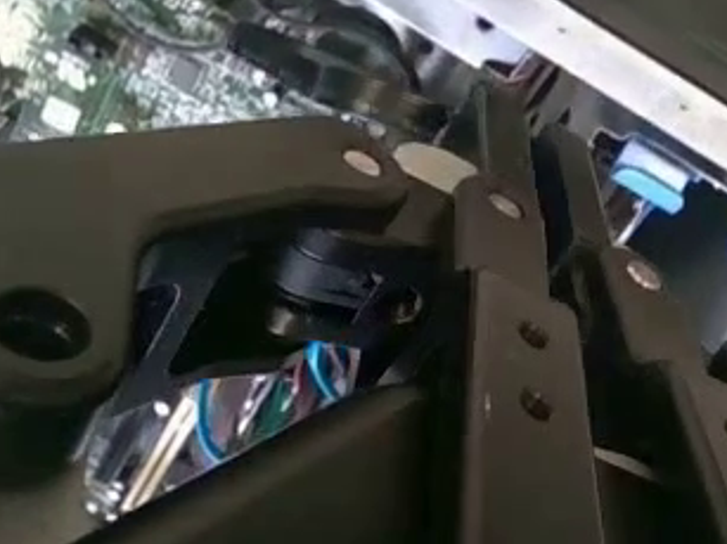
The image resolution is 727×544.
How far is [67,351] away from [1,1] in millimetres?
328

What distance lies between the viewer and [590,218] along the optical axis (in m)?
0.142

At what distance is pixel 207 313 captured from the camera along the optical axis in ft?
0.353

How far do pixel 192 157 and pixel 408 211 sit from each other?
0.102 feet

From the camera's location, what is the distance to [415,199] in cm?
12.3

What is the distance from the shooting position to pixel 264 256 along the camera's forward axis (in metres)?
0.109

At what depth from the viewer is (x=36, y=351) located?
0.248 ft

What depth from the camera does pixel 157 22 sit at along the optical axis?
0.354 metres

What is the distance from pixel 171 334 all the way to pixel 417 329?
2.7 centimetres

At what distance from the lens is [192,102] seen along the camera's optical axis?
1.206ft

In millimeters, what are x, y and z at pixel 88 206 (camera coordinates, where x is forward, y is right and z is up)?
(86, -24, 6)

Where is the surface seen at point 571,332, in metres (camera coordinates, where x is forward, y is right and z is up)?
(0.098, 0.022, -0.006)

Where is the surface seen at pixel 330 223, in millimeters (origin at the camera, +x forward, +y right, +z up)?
(111, -4, 6)

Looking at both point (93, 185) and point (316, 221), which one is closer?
point (93, 185)

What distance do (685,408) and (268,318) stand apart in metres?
0.047

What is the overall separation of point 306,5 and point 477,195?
0.741 ft

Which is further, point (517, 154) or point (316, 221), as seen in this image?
point (517, 154)

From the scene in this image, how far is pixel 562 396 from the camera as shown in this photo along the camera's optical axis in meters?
0.088

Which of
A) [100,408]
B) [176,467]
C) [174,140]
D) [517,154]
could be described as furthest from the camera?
[176,467]

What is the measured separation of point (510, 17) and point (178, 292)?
0.321 feet

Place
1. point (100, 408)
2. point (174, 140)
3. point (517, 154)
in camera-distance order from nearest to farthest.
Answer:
point (100, 408) → point (174, 140) → point (517, 154)

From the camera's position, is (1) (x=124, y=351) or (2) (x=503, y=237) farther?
(2) (x=503, y=237)

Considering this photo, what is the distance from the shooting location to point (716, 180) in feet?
0.635
